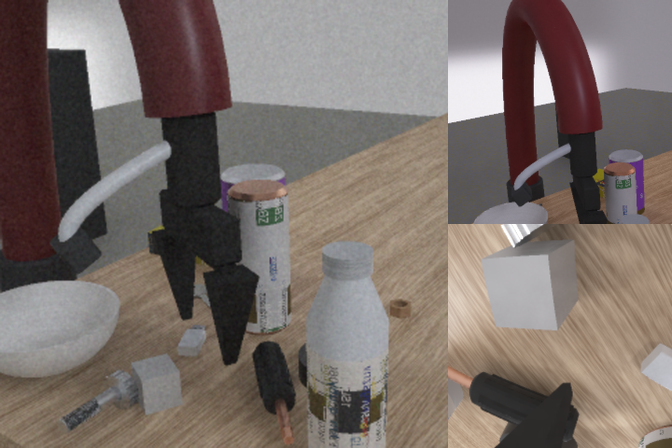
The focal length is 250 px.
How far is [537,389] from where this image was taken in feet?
0.543

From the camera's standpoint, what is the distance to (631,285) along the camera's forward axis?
0.106 meters

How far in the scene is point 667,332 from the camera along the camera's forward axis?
112 mm

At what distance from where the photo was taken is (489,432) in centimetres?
22.8

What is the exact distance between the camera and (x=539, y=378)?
15.9 centimetres

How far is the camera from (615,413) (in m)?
0.154

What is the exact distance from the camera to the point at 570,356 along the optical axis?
5.51 inches

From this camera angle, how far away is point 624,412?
0.497ft

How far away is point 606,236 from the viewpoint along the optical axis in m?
0.098
